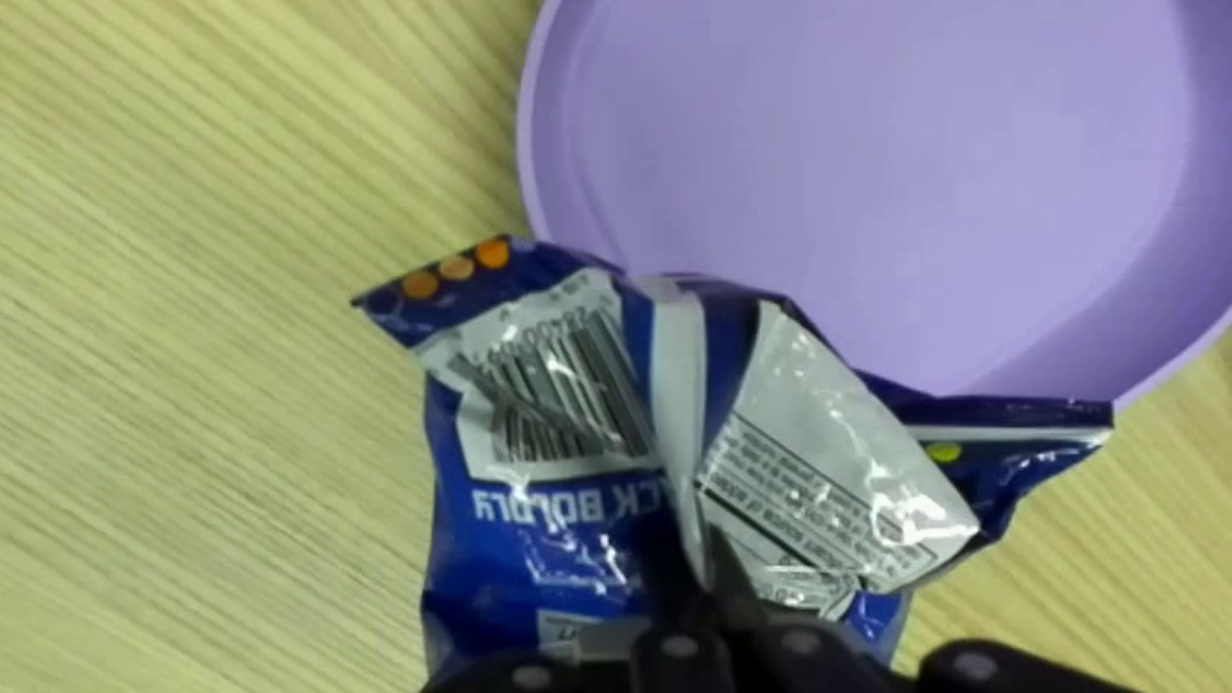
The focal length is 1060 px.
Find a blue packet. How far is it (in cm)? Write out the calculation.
Pixel: (655, 414)
Endpoints: (432, 458), (1109, 430)
Size in the image = √((1109 - 432)² + (458 - 430)²) = 678 px
Real size ≈ 10.4 cm
Depth = focal length · real size / size in the image = 1060 · 10.4 / 678 = 16.3 cm
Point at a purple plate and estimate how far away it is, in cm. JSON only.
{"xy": [991, 157], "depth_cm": 28.6}
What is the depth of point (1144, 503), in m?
0.342
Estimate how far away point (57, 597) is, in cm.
31.3
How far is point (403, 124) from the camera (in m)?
0.268
